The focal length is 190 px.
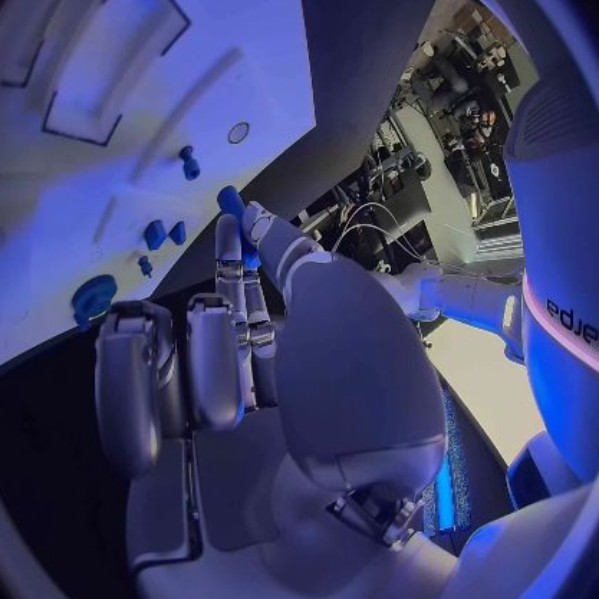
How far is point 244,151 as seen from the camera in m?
0.18

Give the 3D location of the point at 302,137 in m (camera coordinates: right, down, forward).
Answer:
(0.006, -0.181, 0.232)

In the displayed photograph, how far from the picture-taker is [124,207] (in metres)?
0.11

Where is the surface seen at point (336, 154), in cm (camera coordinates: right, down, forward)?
(8.5, -25.6, 37.6)

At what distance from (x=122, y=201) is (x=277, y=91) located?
15.5cm

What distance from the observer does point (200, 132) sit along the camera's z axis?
11.5 cm

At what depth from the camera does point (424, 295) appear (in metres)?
0.42

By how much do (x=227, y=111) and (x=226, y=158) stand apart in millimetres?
54

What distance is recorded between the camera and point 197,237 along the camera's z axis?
0.28 meters

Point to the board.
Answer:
[81, 163]

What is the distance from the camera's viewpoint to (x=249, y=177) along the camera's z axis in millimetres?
234

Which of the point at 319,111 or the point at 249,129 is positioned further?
the point at 319,111

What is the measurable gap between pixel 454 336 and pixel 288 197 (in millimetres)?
3134

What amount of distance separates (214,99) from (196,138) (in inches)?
1.21

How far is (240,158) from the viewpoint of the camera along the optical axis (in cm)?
18.4

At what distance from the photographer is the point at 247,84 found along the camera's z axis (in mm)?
105

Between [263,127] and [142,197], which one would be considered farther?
[263,127]

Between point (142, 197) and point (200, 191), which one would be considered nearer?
point (142, 197)
